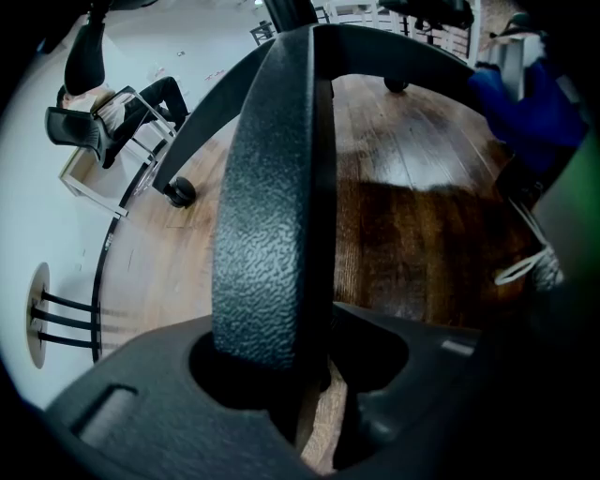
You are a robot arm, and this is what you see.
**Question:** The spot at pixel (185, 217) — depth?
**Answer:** 25.0 cm

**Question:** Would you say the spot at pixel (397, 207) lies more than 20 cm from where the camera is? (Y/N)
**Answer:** N

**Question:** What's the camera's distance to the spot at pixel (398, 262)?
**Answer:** 11.7 cm

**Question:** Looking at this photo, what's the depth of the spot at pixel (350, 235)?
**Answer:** 14.0 cm

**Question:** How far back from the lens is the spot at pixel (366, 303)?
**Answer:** 11.3 cm

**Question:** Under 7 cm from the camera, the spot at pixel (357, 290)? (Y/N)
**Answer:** N

